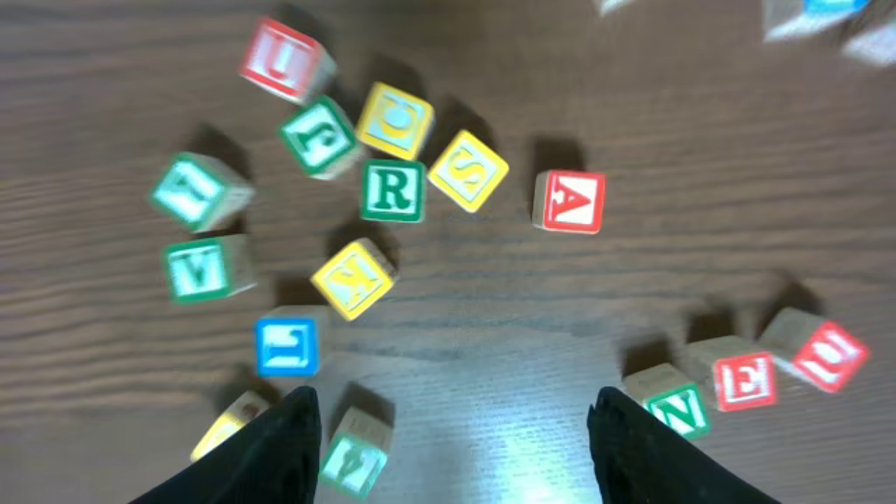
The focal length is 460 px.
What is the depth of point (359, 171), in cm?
25.4
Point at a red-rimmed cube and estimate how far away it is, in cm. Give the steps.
Position in the image: (287, 65)
Opposite edges: (275, 94), (303, 35)
Size in pixels = √((303 − 275)² + (94 − 35)²) = 65 px
Physical size ≈ 3.1 cm
Depth = focal length × physical size ÷ size in pixels = 460 × 3.1 ÷ 65 = 21.9 cm
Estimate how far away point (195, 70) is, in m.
0.247
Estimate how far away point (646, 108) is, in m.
0.252
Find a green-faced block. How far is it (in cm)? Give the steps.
Position in the image: (394, 188)
Opposite edges: (361, 189), (424, 192)
Size in pixels = √((424 − 361)² + (192 − 189)²) = 63 px
Physical size ≈ 3.1 cm
Depth = focal length × physical size ÷ size in pixels = 460 × 3.1 ÷ 63 = 22.6 cm
